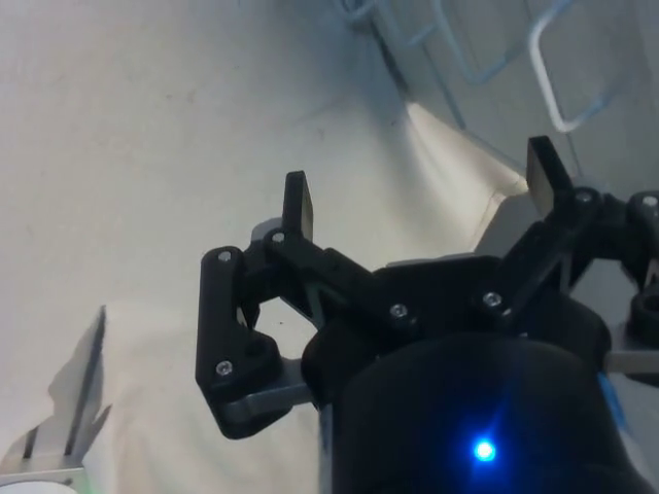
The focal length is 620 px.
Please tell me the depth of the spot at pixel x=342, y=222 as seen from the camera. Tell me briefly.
I'd estimate 666 millimeters.
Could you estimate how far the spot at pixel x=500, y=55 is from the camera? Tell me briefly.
It's 377 millimeters away.
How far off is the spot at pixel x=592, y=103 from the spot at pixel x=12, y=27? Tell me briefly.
I get 389 millimeters.
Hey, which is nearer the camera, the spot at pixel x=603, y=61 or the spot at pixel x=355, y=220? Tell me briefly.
The spot at pixel x=603, y=61 is closer to the camera.
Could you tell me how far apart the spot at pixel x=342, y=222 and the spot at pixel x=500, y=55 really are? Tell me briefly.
About 314 millimeters.
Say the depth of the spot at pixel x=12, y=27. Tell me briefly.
It's 447 millimeters away.
